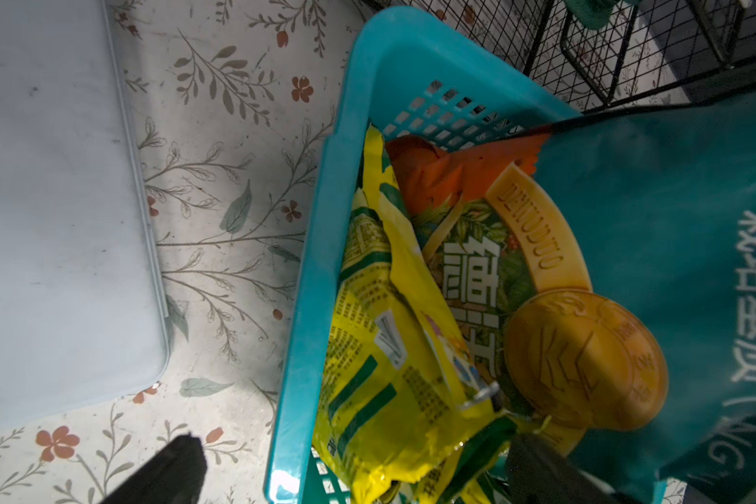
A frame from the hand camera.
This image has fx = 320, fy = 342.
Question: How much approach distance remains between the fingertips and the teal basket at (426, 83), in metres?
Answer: 0.125 metres

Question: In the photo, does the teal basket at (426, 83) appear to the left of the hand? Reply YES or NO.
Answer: NO

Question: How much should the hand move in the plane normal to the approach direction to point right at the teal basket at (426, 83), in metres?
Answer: right 0.039 metres, up 0.091 metres

